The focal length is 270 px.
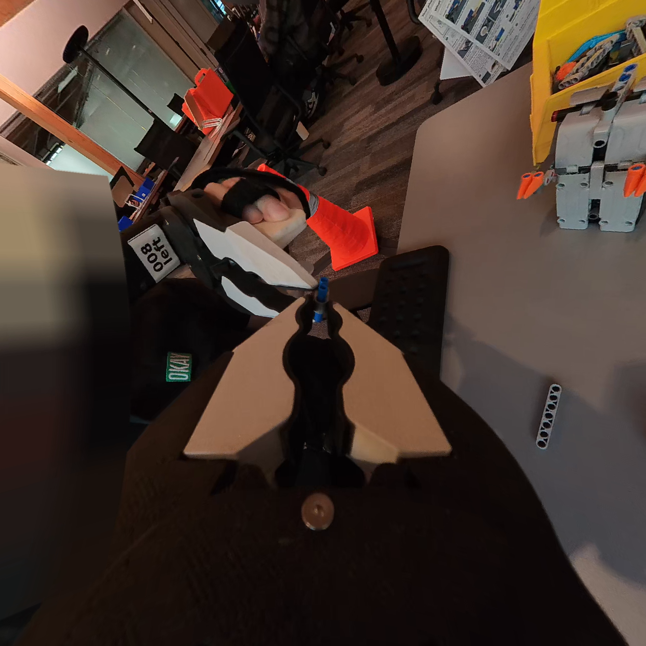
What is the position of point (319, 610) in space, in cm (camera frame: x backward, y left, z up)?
(-3.9, 0.0, -4.2)

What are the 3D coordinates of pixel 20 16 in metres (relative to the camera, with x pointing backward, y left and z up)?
(-3.937, 4.396, 4.445)

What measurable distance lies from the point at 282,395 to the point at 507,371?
0.27 meters

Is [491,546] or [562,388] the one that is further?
[562,388]

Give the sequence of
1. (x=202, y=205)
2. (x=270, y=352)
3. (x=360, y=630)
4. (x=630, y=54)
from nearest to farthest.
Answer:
(x=360, y=630)
(x=270, y=352)
(x=202, y=205)
(x=630, y=54)

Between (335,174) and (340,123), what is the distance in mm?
737

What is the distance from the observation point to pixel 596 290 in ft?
0.82

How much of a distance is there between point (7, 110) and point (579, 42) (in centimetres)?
610.1

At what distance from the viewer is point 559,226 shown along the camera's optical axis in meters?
0.29

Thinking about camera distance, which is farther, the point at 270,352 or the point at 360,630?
the point at 270,352

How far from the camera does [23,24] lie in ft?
12.98

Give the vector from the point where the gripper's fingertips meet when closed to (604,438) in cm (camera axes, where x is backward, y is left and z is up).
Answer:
(-5.4, -21.7, -10.1)

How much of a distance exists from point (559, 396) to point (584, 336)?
0.199 feet

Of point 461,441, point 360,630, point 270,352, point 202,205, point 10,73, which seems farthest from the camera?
point 10,73

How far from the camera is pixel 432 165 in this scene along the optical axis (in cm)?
46.0

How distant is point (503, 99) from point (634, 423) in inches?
18.87

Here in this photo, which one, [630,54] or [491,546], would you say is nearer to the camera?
[491,546]

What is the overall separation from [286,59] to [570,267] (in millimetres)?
3316

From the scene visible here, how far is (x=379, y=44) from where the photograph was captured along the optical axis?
272.5 cm

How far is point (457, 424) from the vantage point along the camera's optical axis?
0.231 ft

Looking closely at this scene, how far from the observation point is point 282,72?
262.8 cm

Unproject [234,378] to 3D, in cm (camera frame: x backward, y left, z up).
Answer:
(-8.5, 2.8, -1.7)

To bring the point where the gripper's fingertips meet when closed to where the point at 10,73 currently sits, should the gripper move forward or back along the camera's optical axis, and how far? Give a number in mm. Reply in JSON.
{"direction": "forward", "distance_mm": 3678}

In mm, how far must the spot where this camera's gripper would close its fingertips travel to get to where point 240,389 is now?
83

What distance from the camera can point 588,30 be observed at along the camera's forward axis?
33.4cm

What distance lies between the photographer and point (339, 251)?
150.0cm

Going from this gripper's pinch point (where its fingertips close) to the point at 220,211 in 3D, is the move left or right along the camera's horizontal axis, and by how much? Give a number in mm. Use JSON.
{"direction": "left", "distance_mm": 63}
